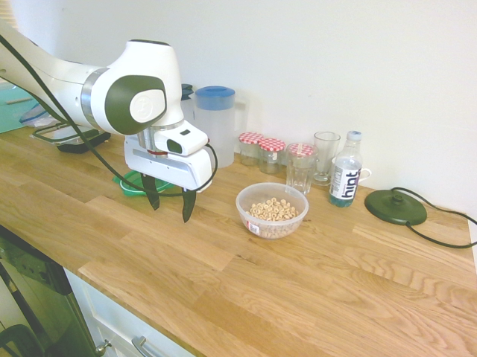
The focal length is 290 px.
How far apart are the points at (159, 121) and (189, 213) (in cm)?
21.2
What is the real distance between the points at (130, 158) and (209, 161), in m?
0.183
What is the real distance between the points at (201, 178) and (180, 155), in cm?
5.5
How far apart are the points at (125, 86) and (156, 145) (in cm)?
13.8
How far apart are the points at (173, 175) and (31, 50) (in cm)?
28.3
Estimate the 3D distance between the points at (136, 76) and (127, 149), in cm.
22.4
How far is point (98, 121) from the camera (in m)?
0.419
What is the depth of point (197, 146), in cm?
51.7
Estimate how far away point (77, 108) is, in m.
0.420
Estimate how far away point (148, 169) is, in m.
0.597
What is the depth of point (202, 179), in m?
0.536
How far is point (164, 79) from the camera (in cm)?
46.9
